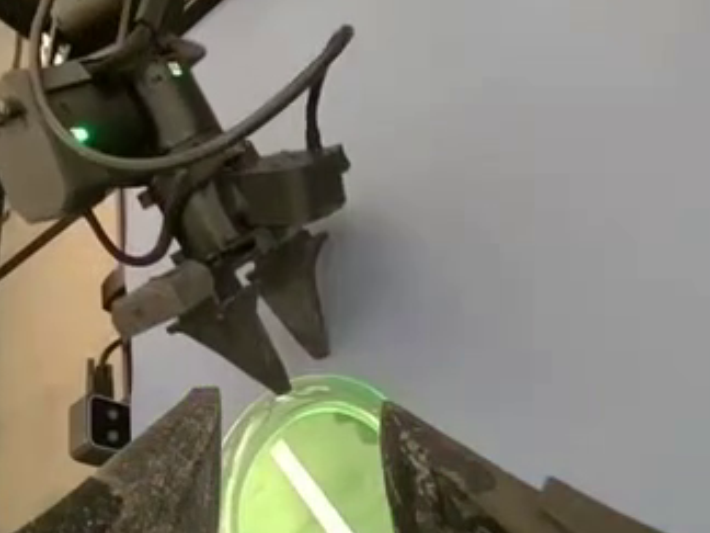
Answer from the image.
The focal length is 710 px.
Operator: what is distance of pixel (456,295) to the camera
No need to be exact. Tell me briefly.
Robot: 43 centimetres or so.
Operator: Give the 3D distance separating pixel (314,305) and pixel (371,400). No need to be exact. Tell me briefly.
Robot: roughly 7 centimetres
Operator: Which is at less depth: pixel (445,308) or pixel (40,444)? Tell me briefly.
Robot: Pixel (445,308) is closer.
Operator: Please determine how far apart pixel (294,389) and pixel (93,178) are. No need to be exact. Tell me briefly.
Robot: Roughly 20 centimetres.
